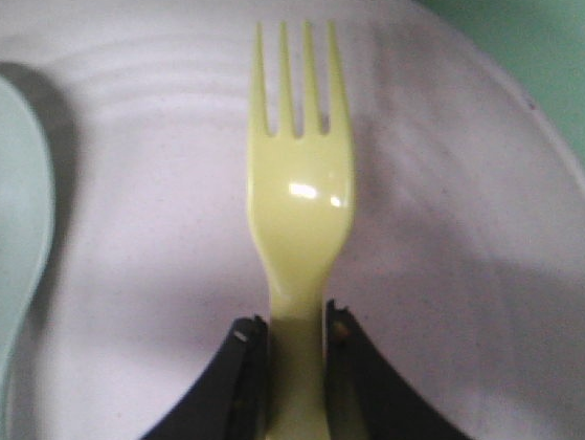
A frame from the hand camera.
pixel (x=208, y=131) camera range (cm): 15
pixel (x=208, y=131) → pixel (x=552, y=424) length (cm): 12
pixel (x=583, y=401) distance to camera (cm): 13
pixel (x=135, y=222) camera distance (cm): 15
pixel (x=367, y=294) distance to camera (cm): 15
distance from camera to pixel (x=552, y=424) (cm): 13
